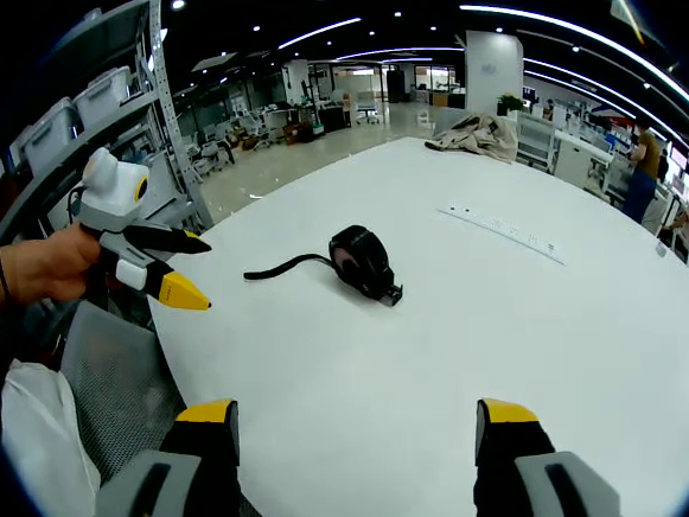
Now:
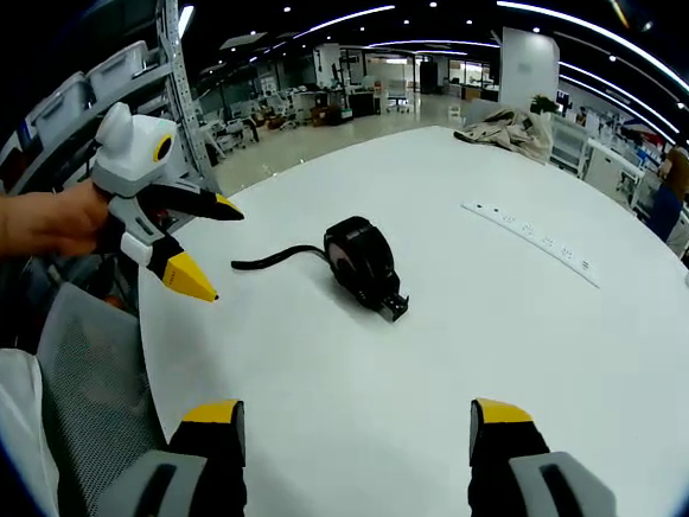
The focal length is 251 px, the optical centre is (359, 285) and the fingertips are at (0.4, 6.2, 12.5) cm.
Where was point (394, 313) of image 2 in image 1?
[393, 299]
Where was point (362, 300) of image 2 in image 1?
[365, 292]
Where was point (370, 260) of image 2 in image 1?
[370, 258]
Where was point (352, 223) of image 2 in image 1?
[353, 230]
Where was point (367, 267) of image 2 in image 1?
[368, 264]
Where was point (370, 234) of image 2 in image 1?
[368, 238]
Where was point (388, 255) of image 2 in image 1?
[383, 253]
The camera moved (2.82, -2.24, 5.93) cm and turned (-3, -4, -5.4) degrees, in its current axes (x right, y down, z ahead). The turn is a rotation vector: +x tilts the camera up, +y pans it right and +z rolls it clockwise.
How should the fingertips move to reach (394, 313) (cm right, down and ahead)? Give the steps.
Match in image 1: (393, 299)
Lens distortion: small
Without the rotation = (393, 299) rotated by (3, 4, 5.4) degrees = (410, 290)
Shift in y = 290 - 313 = -23 px
Pixels from centre = 290 - 285 = 5 px
Depth = (focal length * move down - pixels from centre * move ahead) / shift = (251 * (-2.24) - 5 * 5.93) / (-23) = (-562.24 - 29.65) / (-23) = -591.89 / (-23) = 25.7 cm
Right of the camera = (x - centre x) * depth / focal length = (394 - 359) * 25.7 / 251 = 3.6 cm
Down from the camera = (y - centre y) * depth / focal length = (313 - 285) * 25.7 / 251 = 2.9 cm
From the fingertips = (right, down, depth) - fingertips = (3.6, 2.9, 25.7) - (0.4, 6.2, 12.5) = (3.2, -3.3, 13.2) cm
Would closing now pinch that exact spot? no
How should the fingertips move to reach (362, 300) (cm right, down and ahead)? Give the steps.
Match in image 1: (365, 292)
Lens distortion: small
Without the rotation = (365, 292) rotated by (3, 4, 5.4) degrees = (382, 280)
Shift in x = 382 - 362 = 20 px
Pixels from centre = 382 - 359 = 23 px
Depth = (focal length * move right - pixels from centre * move ahead) / shift = (251 * 2.82 - 23 * 5.93) / 20 = (707.82 - 136.39) / 20 = 571.43 / 20 = 28.6 cm
Right of the camera = (x - centre x) * depth / focal length = (362 - 359) * 28.6 / 251 = 0.3 cm
Down from the camera = (y - centre y) * depth / focal length = (300 - 285) * 28.6 / 251 = 1.7 cm
From the fingertips = (right, down, depth) - fingertips = (0.3, 1.7, 28.6) - (0.4, 6.2, 12.5) = (-0.1, -4.5, 16.1) cm
Would closing now pinch that exact spot? no
